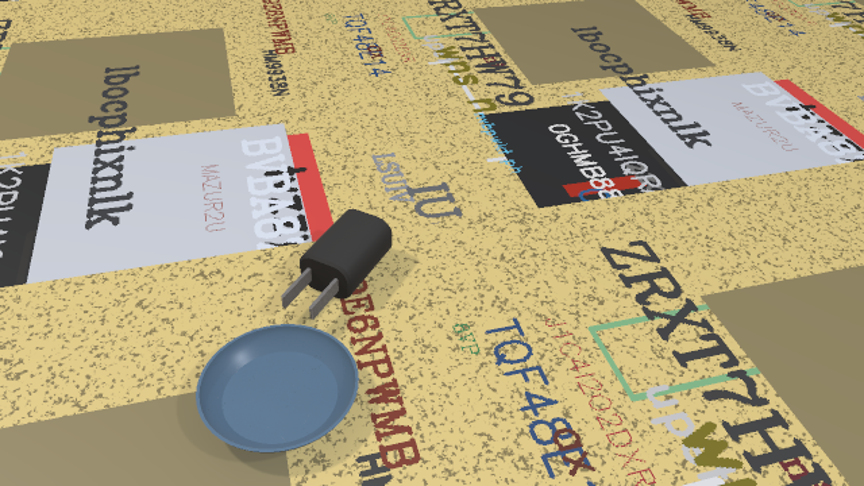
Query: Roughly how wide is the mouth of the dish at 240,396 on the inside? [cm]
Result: 5.3
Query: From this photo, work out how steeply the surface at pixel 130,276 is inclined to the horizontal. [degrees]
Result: 0
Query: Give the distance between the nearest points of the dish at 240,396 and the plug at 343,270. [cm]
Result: 0.6
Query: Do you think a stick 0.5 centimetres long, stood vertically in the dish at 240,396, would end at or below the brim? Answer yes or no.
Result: Yes
